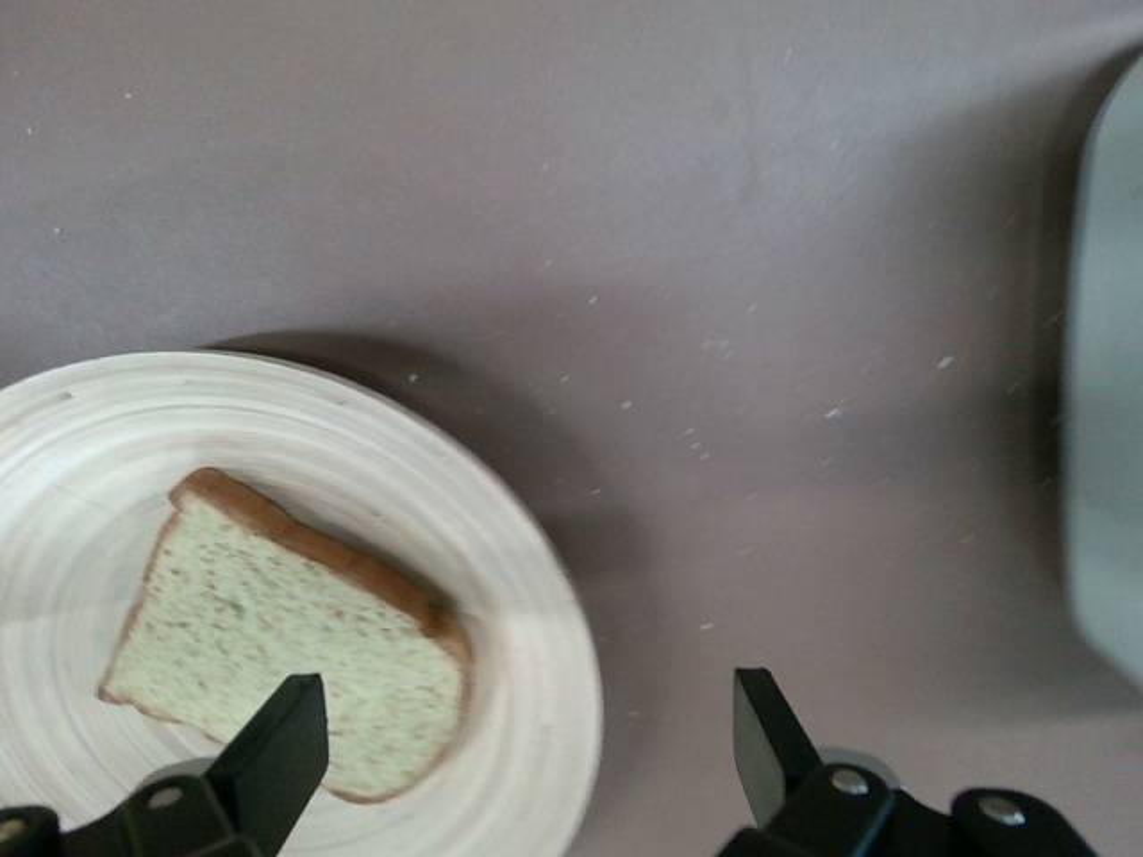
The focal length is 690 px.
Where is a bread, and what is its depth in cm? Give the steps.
Location: (286, 661)
Opposite edges: (145, 579), (463, 711)
Apparent size = √((463 - 145)² + (711 - 579)²) = 344 px
Physical size ≈ 13.8 cm
Depth = focal length · physical size / apparent size = 690 · 13.8 / 344 = 27.7 cm
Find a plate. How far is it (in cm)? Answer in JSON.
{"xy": [518, 588], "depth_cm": 26.5}
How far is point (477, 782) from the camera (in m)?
0.303
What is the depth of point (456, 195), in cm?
26.2
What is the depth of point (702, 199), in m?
0.259
